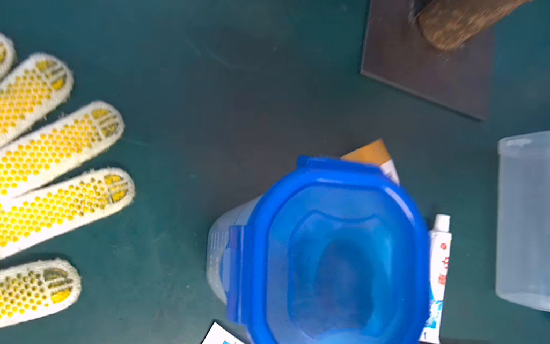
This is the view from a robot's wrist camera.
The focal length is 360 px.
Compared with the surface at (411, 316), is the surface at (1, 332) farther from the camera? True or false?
true

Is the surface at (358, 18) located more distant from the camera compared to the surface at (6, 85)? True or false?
true

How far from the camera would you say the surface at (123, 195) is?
It's about 0.244 m away.

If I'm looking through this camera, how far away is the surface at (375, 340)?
0.139 m.

